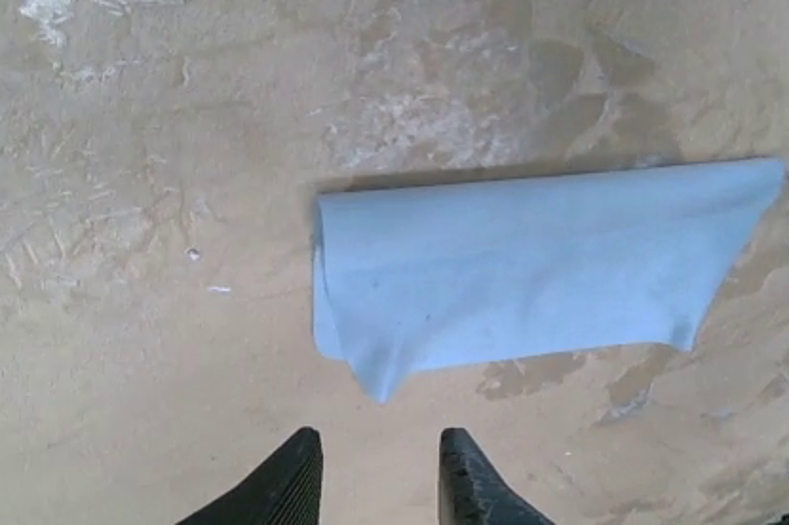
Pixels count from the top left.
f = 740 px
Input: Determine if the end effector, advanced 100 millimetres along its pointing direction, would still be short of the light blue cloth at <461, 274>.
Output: no
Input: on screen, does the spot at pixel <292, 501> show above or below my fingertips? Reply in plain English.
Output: In the picture, the spot at pixel <292, 501> is below the fingertips.
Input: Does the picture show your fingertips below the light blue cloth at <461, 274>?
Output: Yes.
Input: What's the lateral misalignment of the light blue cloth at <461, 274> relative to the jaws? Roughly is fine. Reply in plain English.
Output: Close to 20 millimetres right.
